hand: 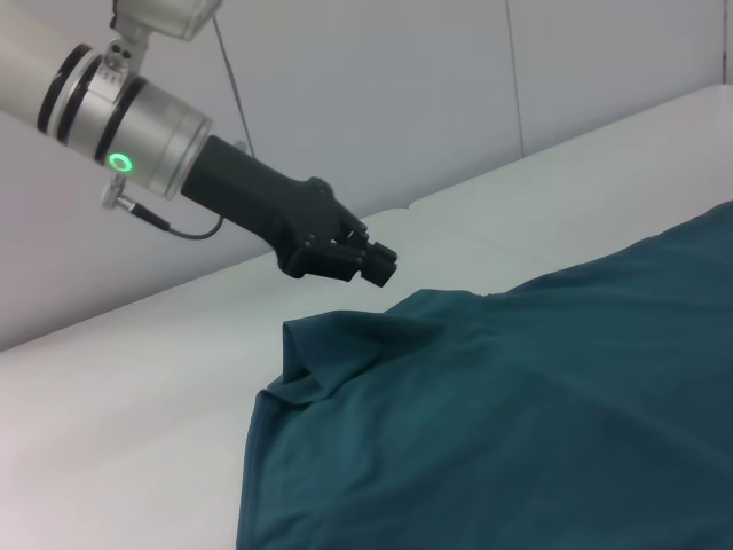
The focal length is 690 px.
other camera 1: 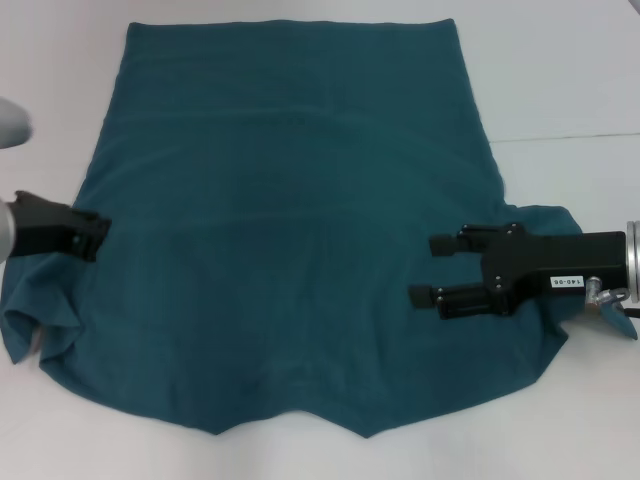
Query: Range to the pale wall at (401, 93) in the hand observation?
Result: 91.3 cm
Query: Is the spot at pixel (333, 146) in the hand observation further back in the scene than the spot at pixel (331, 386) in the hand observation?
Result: yes
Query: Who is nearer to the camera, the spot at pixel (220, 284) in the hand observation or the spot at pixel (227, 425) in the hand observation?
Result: the spot at pixel (227, 425) in the hand observation
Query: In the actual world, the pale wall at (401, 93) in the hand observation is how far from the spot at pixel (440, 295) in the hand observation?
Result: 37.3 cm
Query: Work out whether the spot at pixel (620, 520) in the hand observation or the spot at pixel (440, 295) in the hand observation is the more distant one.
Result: the spot at pixel (440, 295) in the hand observation
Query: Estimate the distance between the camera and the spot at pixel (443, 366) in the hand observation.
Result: 55.4 cm
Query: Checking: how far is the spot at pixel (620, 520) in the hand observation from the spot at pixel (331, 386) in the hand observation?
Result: 24.8 cm
